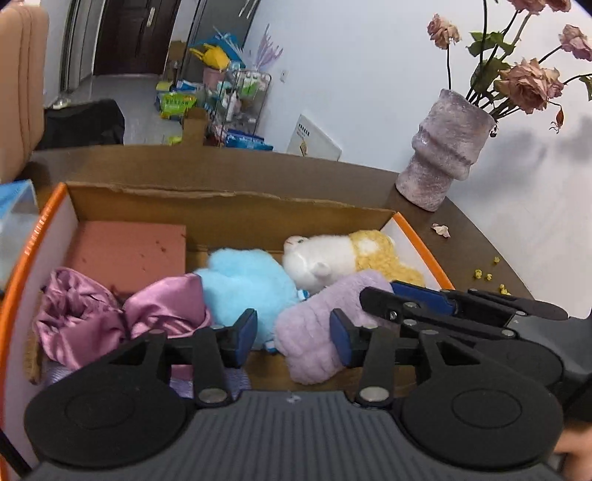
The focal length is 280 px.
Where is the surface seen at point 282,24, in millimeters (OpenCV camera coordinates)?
(-84, -1536, 1455)

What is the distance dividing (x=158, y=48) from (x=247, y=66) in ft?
7.661

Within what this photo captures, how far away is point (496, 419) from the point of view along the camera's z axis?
40 millimetres

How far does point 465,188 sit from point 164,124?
2337 mm

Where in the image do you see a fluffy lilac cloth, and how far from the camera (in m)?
(315, 329), 0.168 m

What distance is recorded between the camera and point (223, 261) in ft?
0.683

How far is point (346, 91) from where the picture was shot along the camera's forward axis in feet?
3.319

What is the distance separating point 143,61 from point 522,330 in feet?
15.206

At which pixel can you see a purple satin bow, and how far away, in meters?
(110, 315), 0.126 meters

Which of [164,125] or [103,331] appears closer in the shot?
[103,331]

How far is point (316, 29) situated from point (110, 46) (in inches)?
139.88

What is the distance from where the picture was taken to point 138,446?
37 mm

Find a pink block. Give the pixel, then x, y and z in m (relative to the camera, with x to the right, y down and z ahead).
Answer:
[125, 252], at (-0.127, 0.003, 0.181)

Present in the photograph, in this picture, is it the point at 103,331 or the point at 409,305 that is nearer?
the point at 103,331

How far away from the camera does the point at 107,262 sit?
6.62 inches

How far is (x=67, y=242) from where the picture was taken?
0.517 feet

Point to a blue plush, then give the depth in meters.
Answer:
(244, 289), 0.191 meters

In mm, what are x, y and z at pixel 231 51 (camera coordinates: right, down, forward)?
(-515, -1575, 1777)

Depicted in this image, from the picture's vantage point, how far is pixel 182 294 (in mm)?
147

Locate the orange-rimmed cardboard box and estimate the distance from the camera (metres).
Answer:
(229, 218), 0.233 metres

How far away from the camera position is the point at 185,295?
0.488ft

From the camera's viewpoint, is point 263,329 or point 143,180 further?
point 143,180
